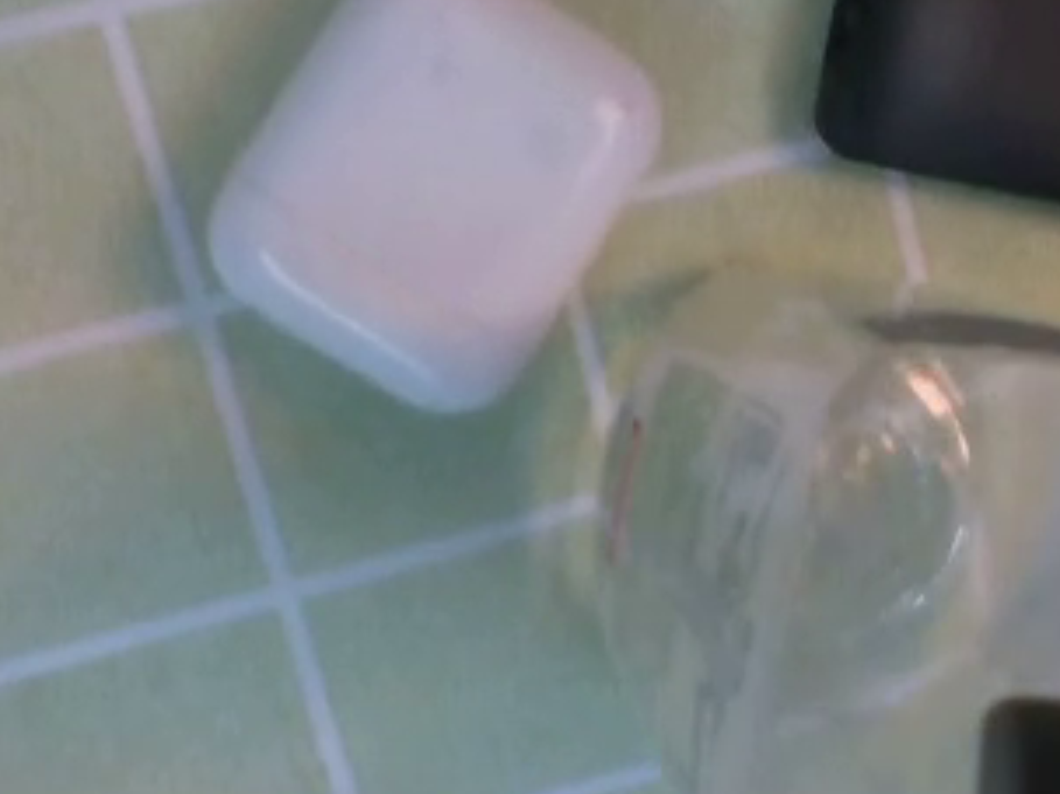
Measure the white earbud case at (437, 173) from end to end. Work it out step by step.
Actual size ≈ 5.2 cm
Endpoints: (323, 353), (547, 1)
Size in pixels = √((547 - 323)² + (353 - 1)²) = 417 px
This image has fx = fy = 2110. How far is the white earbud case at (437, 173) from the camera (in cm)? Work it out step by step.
Depth = focal length × actual size / size in pixels = 2110 × 5.2 / 417 = 26.3 cm
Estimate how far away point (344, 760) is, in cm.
28.8
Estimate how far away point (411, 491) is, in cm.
28.5
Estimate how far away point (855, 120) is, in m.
0.28
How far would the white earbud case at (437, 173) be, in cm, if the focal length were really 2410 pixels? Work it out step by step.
Depth = focal length × actual size / size in pixels = 2410 × 5.2 / 417 = 30.1 cm
